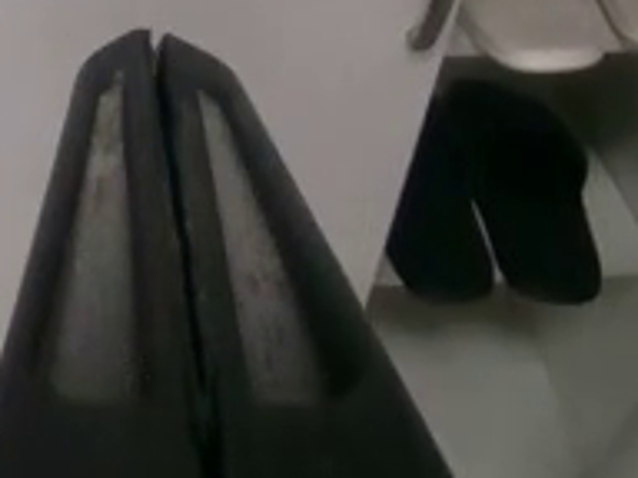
When the point at [456, 71] and the point at [330, 204] are compared by distance to the camera, the closer is the point at [330, 204].
The range from the camera to the point at [629, 317] is 825 millimetres.
The range from the camera to the point at [8, 177] is 494 millimetres.
A straight line from the point at [330, 204] to the point at [260, 31] would be 126 millimetres long.
